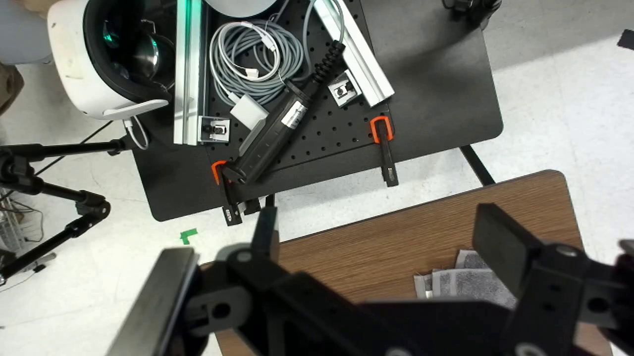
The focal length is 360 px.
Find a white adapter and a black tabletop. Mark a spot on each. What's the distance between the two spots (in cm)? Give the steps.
White adapter: pixel (249, 111), depth ≈ 56.8 cm
Black tabletop: pixel (441, 94), depth ≈ 56.4 cm
Gap across the image ≈ 29.9 cm
Depth gap = 56.8 - 56.4 = 0.4 cm
Straight-line distance = sqrt(gap across the image^2 + depth gap^2) = sqrt(29.9^2 + 0.4^2) = 29.9 cm
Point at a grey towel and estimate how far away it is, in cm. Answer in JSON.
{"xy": [475, 284], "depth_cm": 58.4}
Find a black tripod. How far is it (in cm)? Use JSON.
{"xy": [23, 180], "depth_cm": 48.1}
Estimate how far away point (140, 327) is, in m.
0.084
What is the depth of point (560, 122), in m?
1.215
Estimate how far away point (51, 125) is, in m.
1.461
